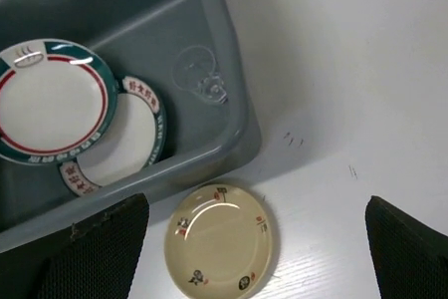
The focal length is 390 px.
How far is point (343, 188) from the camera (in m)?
0.479
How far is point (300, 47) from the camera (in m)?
0.545
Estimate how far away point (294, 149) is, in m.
0.511
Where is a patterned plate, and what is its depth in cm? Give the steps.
Location: (46, 93)
Edge pixels: (42, 40), (42, 163)
Size in the image = 163 − 40 = 123 px
Physical size ≈ 18.1 cm
Depth = focal length × physical size ÷ size in the image = 390 × 18.1 ÷ 123 = 57.4 cm
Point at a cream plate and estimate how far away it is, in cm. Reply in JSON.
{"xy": [218, 242], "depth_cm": 51.1}
